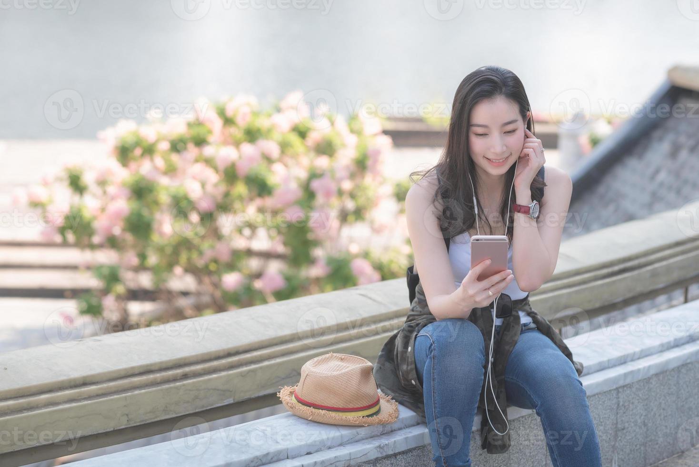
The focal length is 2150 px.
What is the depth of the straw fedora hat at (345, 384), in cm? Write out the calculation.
Opposite edges: (277, 393), (398, 404)
Physical size ≈ 24.0 cm
Apparent size = sqrt((398 - 277)^2 + (404 - 393)^2) = 121 px
Distance = focal length * physical size / apparent size = 2150 * 24.0 / 121 = 426.4 cm
